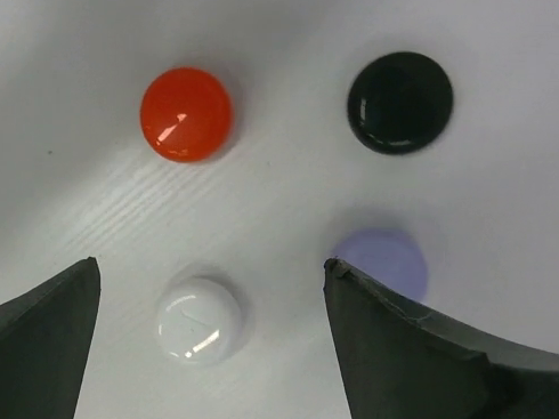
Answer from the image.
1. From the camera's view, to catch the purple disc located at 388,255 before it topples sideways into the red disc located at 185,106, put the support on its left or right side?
left
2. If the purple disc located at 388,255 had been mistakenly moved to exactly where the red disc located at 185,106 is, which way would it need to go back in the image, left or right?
right
